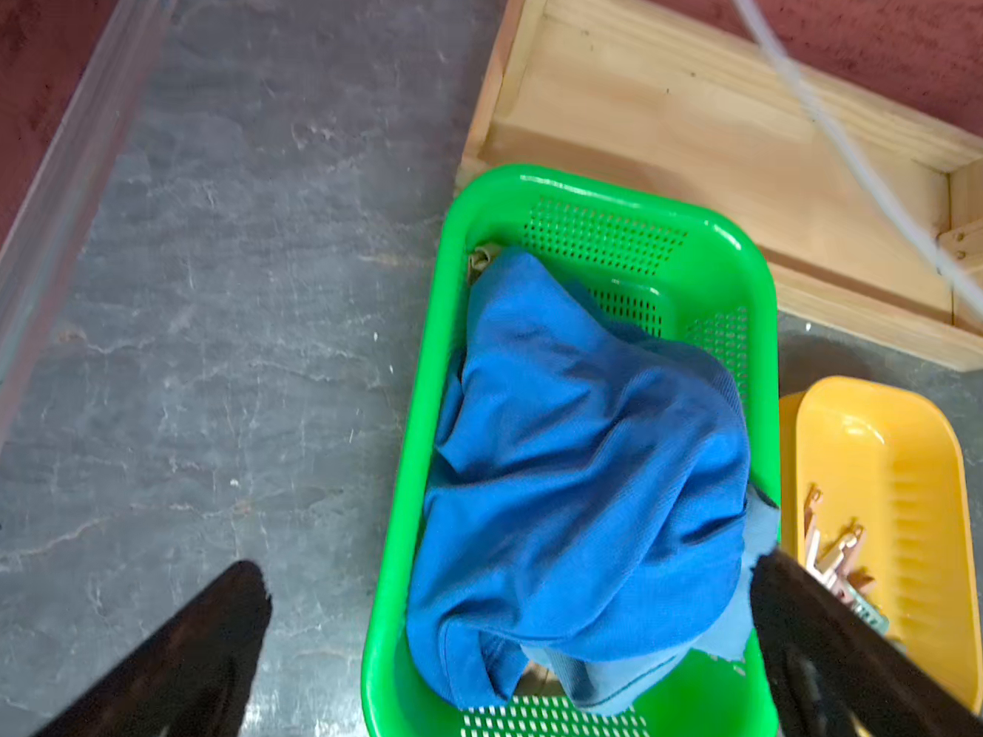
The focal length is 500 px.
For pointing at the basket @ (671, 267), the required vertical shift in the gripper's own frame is down.
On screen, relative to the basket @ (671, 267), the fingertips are lower.
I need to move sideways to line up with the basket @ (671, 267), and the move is 14.6cm to the right.
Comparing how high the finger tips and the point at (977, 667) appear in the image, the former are higher.
